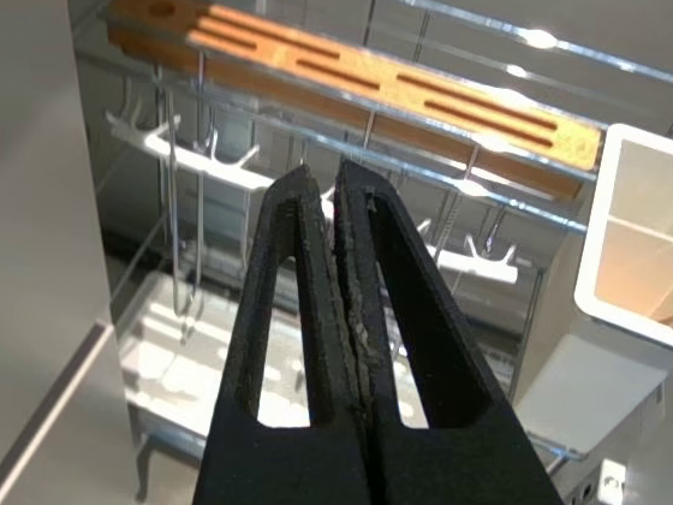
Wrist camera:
So how far away from us is the cutlery holder at column 651, row 257 in this picture? Answer in centimetres. Just the number. Answer: 48.0
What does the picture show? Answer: A black two-fingered gripper points toward a metal wire rack that has a slotted wooden piece, white hooks and a white container on it.
Which is at less depth: the surface at column 585, row 259 or the surface at column 620, row 180? Answer: surface at column 585, row 259
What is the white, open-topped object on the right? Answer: A white container
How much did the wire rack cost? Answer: Can't tell from the photo
How far does the camera sit from the surface at column 542, row 153? Answer in centimetres. Just the number. Answer: 51.3
